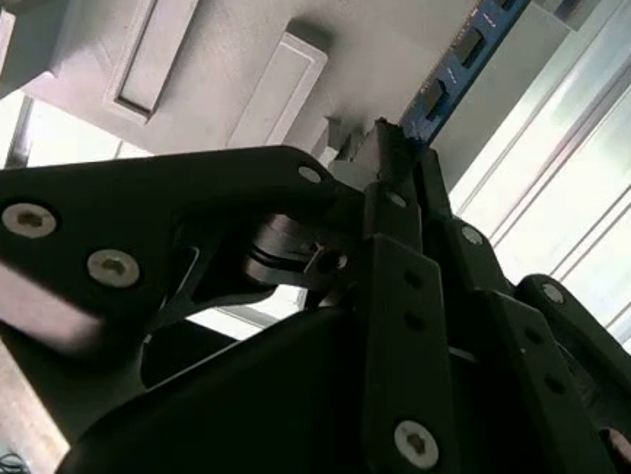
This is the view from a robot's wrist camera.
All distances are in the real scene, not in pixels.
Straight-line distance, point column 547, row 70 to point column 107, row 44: 0.165 metres.
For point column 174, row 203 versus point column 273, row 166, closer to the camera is point column 174, row 203.
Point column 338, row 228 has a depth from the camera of 0.114 metres.
